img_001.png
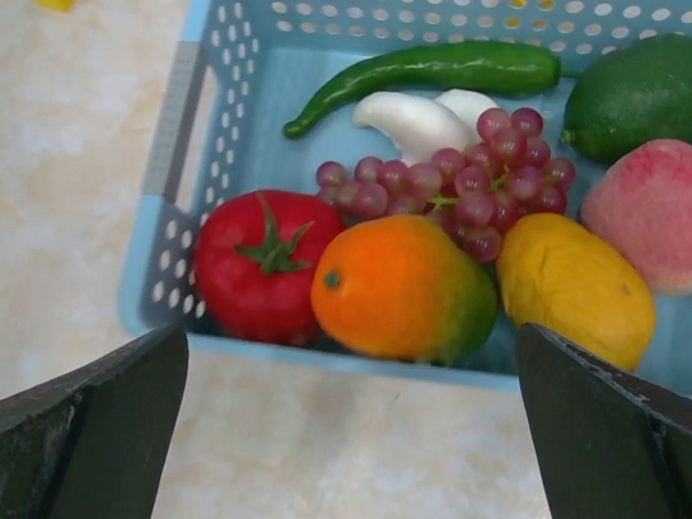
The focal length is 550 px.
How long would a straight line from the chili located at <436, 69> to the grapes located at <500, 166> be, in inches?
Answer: 3
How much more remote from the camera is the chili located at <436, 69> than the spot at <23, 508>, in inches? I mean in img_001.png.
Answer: 9
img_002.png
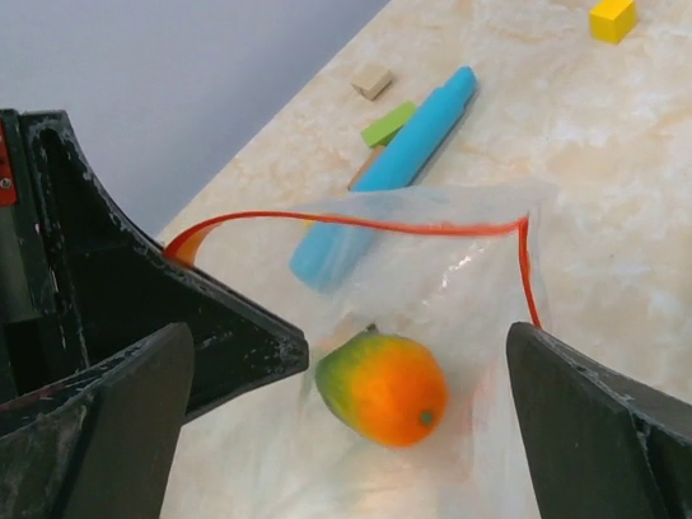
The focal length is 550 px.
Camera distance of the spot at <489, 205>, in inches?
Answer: 16
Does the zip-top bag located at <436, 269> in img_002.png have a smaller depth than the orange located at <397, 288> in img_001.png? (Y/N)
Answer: N
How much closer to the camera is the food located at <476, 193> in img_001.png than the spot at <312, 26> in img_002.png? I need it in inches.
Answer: 16
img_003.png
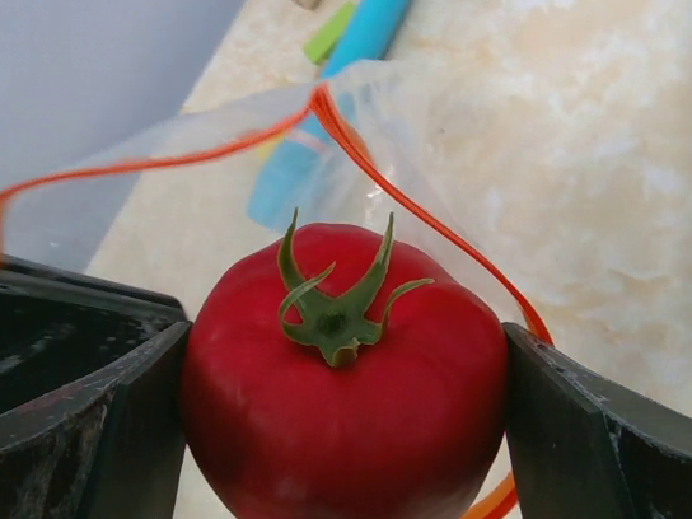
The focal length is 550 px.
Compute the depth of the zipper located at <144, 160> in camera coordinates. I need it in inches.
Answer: 23
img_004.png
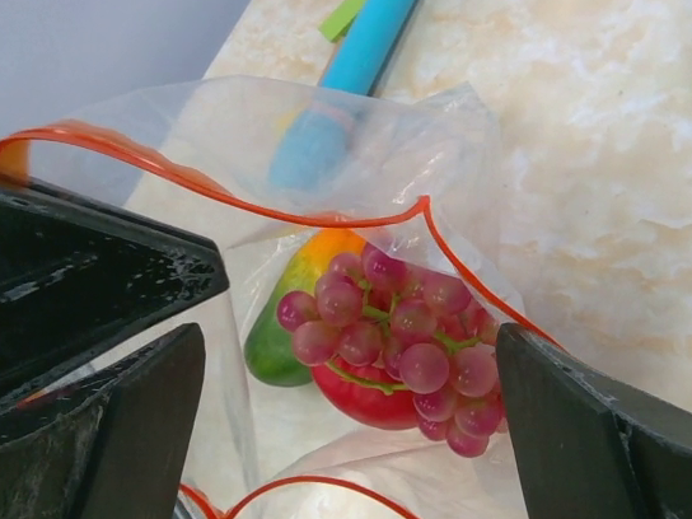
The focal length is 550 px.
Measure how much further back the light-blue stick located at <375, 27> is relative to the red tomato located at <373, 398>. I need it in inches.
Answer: 6
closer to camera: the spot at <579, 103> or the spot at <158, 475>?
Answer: spot at <158, 475>
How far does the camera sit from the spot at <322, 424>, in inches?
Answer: 14
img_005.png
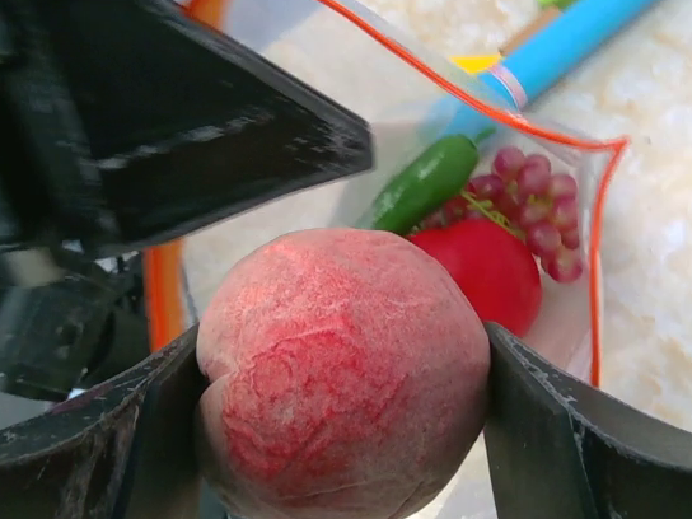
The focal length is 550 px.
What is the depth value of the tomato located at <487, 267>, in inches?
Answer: 11
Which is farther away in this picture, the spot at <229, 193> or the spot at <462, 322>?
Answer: spot at <229, 193>
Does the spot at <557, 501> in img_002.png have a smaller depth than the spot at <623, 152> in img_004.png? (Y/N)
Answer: Y
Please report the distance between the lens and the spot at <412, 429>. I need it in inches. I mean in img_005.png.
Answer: 4
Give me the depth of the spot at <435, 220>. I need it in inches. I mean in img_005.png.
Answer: 12
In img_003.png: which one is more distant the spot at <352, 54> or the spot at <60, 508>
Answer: spot at <352, 54>
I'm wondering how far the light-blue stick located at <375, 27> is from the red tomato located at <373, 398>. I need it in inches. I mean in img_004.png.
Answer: 11
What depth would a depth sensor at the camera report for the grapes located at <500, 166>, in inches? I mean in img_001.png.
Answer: 11
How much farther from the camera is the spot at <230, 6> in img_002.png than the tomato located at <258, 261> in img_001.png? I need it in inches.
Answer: 13
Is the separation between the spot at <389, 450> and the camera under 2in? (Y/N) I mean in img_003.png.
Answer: N
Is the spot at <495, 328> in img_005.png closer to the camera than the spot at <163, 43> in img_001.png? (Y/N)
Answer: Y
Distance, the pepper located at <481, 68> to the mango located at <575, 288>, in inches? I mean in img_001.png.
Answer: 6
